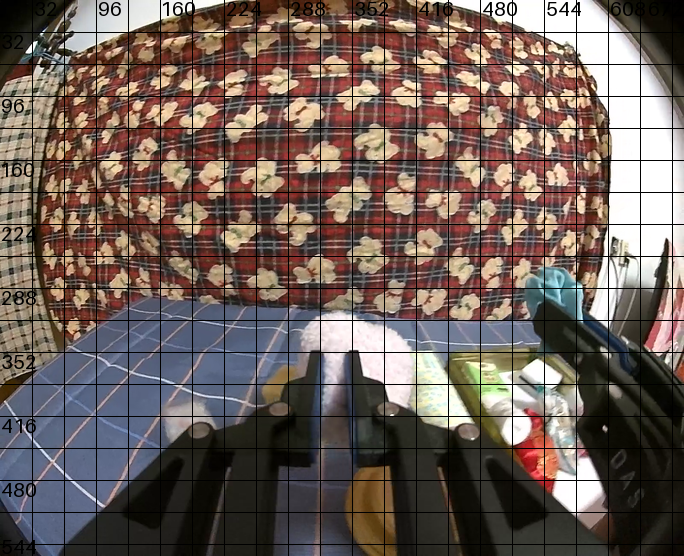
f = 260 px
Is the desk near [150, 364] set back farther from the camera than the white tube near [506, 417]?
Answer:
Yes
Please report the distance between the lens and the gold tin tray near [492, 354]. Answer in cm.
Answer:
31.3cm
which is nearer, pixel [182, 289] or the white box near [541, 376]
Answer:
The white box near [541, 376]
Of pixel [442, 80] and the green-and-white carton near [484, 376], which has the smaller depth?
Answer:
The green-and-white carton near [484, 376]
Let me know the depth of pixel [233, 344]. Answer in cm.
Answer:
37.4cm
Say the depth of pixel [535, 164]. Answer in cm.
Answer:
41.3cm
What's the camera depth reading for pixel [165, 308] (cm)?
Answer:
46.6cm
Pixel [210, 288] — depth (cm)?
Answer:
50.8cm
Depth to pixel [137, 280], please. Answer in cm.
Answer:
51.0cm
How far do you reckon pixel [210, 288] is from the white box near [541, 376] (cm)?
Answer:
61.3cm
